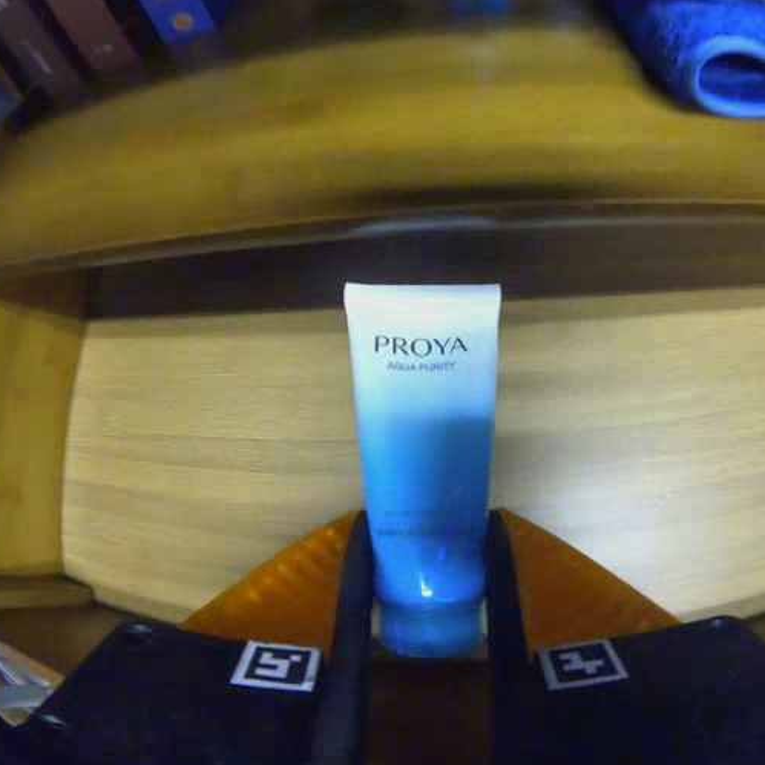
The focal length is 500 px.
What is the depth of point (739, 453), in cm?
18.7
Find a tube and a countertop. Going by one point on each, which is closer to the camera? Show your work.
Tube: at (425, 439), depth ≈ 10.9 cm
Countertop: at (391, 135), depth ≈ 15.4 cm
Depths: 10.9 < 15.4
Answer: tube
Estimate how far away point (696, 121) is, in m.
0.147
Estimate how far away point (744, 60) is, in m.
0.135
